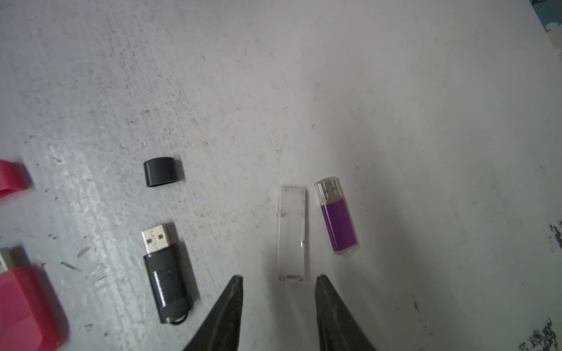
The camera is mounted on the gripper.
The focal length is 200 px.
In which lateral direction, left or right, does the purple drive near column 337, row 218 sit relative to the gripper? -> Confirmed: right.
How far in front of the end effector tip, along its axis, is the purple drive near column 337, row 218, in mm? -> That'd be 47 millimeters.
